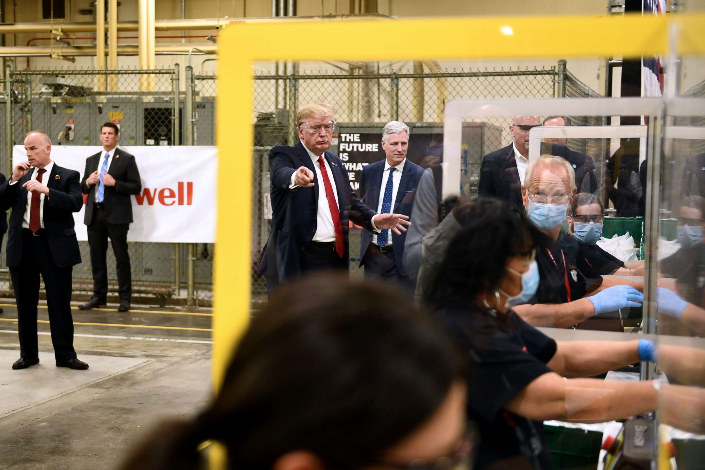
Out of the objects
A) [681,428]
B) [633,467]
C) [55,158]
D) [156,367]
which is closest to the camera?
[681,428]

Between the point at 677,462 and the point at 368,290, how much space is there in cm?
128

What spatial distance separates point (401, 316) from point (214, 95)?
35.2ft

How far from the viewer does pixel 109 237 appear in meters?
8.03

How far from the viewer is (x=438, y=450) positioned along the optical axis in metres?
0.74

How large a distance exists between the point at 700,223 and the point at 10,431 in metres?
4.13

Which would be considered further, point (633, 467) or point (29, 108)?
point (29, 108)

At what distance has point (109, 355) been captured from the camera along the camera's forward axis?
20.4 feet

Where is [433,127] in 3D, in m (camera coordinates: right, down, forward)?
(0.23, -0.30, 1.97)

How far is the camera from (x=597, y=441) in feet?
6.80

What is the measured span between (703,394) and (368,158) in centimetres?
109

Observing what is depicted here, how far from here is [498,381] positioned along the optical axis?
5.12ft

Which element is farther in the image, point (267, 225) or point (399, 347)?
point (267, 225)

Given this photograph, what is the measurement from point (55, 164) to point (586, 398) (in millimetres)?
4997

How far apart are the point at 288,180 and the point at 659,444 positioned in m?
1.24

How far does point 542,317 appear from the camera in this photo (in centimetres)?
188

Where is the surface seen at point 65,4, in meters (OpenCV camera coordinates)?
(-5.45, -4.38, 13.48)

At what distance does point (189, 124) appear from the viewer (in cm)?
814

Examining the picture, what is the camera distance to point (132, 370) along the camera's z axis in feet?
18.8

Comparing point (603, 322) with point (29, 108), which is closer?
point (603, 322)

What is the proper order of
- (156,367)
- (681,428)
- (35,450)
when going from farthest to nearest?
(156,367) → (35,450) → (681,428)

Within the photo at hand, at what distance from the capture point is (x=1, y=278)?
968 centimetres

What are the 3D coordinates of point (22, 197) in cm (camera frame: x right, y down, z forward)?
(-255, -29, 548)
